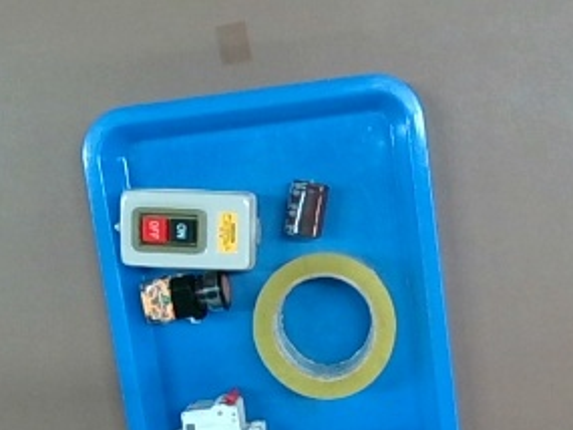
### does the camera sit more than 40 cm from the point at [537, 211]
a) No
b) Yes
b)

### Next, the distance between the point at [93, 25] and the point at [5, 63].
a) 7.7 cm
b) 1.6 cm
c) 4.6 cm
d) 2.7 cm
a)

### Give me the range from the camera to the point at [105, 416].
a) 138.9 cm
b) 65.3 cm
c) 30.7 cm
b)

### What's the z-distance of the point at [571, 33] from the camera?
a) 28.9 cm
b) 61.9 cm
b)

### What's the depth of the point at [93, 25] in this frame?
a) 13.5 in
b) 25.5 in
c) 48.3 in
b)

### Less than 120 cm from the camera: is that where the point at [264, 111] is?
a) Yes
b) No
a)

